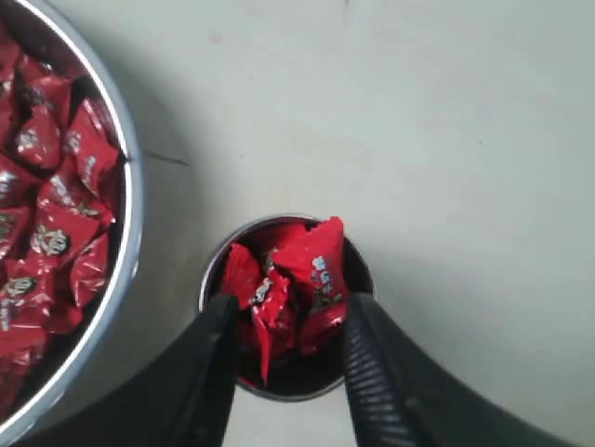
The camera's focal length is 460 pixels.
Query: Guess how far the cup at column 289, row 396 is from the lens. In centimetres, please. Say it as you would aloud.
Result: Sixteen centimetres.
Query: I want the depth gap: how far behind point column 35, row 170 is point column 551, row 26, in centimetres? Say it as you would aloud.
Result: Eight centimetres.
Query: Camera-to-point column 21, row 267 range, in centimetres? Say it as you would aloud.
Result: Twenty-one centimetres.
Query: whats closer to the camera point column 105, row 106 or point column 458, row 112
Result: Point column 105, row 106.
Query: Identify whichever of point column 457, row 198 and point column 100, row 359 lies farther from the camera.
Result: Point column 457, row 198.
